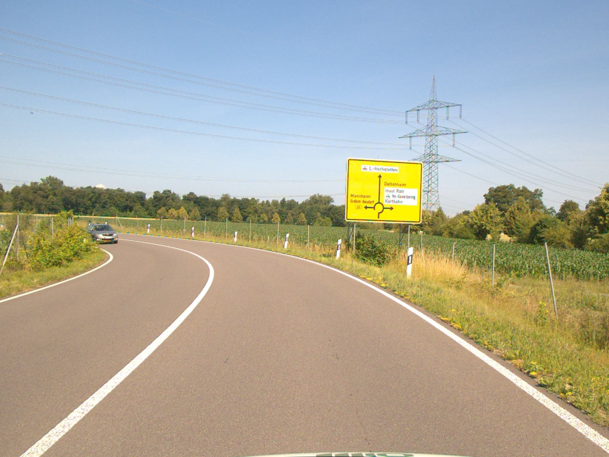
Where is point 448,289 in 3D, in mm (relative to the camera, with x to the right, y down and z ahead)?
(3696, 1491, 15669)

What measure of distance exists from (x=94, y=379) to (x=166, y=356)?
3.75ft

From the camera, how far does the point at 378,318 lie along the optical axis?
10.4 m

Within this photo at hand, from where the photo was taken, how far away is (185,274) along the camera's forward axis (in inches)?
813

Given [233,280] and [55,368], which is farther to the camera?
[233,280]

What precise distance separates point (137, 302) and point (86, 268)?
1140 cm

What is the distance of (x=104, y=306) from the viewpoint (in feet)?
40.4

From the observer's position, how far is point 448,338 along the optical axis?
8612 millimetres

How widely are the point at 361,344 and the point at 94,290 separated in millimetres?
9609

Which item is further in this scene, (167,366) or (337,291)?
(337,291)

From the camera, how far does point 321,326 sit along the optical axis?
9.73 meters

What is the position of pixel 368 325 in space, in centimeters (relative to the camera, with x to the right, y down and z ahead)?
(101, 146, 967)

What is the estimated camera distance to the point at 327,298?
13271 millimetres

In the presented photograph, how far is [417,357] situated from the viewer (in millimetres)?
7341

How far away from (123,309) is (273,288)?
4.59 m

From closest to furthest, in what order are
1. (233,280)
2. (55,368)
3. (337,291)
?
(55,368) < (337,291) < (233,280)

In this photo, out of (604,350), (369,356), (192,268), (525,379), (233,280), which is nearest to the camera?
(525,379)

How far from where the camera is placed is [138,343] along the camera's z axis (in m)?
8.29

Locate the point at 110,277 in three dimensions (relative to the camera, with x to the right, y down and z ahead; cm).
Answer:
(-623, 149, 2009)

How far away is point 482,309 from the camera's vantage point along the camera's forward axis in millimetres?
11158

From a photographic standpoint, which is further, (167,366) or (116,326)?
(116,326)

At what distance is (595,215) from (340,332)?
186 feet

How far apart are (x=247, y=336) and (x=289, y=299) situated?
14.9 ft
